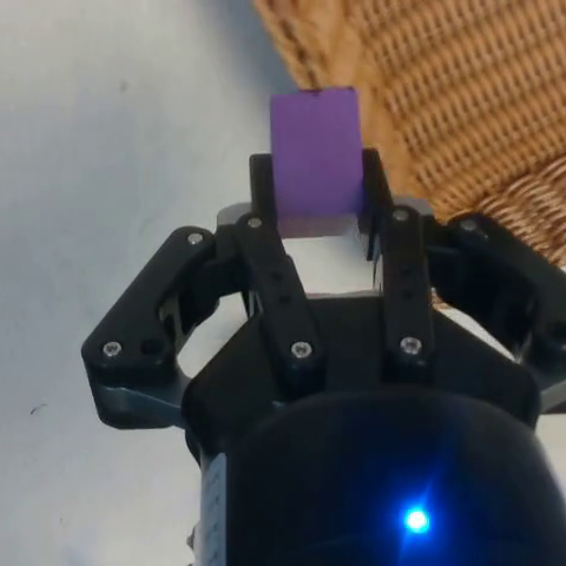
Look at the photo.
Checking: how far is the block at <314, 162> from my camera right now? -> 20.1 cm
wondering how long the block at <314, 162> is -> 4.0 cm
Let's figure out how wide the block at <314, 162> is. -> 2.5 cm
